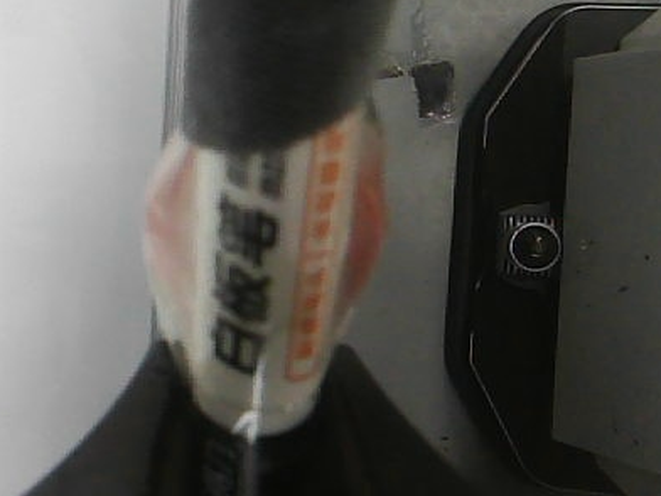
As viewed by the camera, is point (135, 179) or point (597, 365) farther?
point (597, 365)

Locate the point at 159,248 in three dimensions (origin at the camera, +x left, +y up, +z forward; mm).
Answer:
(22, 0, 104)

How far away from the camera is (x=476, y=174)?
0.981m

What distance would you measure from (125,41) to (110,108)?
0.102 ft

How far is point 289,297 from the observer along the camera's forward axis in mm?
92

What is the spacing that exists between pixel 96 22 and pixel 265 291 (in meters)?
0.281

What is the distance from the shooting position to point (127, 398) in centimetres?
10.3

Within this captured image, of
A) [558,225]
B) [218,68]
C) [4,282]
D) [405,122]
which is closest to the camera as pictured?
[218,68]

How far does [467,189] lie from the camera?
1.002m

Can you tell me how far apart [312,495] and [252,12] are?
0.204 feet

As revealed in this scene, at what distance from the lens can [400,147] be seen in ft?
3.471

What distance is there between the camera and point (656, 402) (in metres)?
0.691

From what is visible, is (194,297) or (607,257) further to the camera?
(607,257)

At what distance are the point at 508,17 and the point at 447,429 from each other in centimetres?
51.9

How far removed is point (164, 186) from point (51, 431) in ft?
0.875

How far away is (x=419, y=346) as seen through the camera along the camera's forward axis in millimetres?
1065

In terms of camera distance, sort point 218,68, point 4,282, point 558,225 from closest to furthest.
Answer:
1. point 218,68
2. point 4,282
3. point 558,225

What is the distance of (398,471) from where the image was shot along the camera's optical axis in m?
0.090

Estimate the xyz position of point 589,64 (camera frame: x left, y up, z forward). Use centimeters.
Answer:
(-24.7, 17.6, 81.8)

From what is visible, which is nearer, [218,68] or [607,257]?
[218,68]

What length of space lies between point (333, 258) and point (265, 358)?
0.57 inches

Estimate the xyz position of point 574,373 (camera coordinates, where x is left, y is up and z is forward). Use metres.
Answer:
(-0.230, -0.119, 0.820)

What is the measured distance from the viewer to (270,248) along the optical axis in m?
0.088
